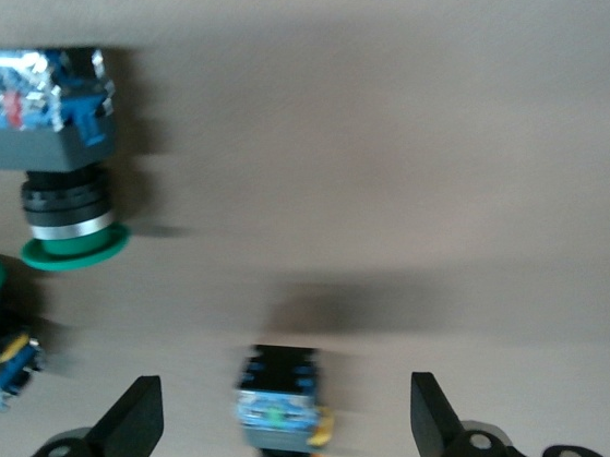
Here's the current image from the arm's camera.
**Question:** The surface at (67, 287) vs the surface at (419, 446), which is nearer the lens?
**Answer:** the surface at (419, 446)

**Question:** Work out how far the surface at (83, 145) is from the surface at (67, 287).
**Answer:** approximately 9.5 cm

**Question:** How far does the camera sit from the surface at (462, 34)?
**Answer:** approximately 13.0 cm

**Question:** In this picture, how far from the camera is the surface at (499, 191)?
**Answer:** approximately 15.2 cm

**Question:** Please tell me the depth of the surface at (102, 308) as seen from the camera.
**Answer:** approximately 21.3 cm

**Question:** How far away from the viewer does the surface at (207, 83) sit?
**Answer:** approximately 15.0 cm

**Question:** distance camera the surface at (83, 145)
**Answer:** approximately 14.7 cm

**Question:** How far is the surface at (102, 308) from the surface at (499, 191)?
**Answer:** approximately 19.1 cm

